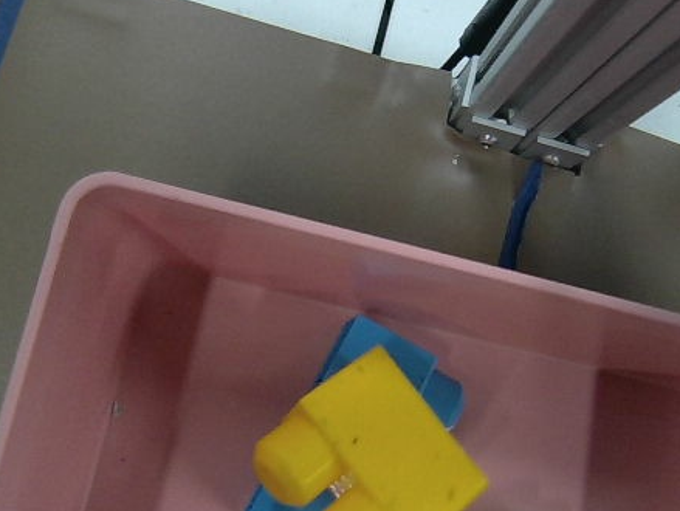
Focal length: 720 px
| closer: the surface at (34, 76) or the surface at (95, 242) | surface at (95, 242) |
| distance camera to the surface at (676, 220) (cm) | 34.7 |
| estimated depth of the surface at (522, 243) (cm) | 33.7 |
| the surface at (454, 219) z distance from camera (cm) | 33.6 |
| the surface at (638, 239) depth estimate (cm) | 34.3 |
| the surface at (516, 395) distance from viewpoint (cm) | 32.3 |
